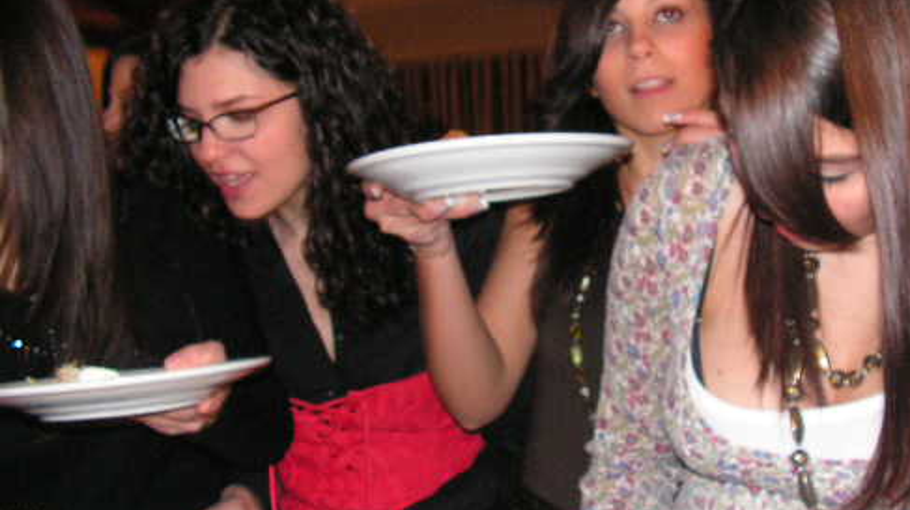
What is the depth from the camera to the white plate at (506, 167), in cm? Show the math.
Opposite edges: (348, 170), (625, 154)
Physical span parallel to the image plane ≈ 25.9 cm
Apparent span = √((625 − 348)² + (170 − 154)²) = 277 px
Focal length ≈ 1240 px
Depth = focal length × physical span ÷ apparent span = 1240 × 25.9 ÷ 277 = 115.9 cm
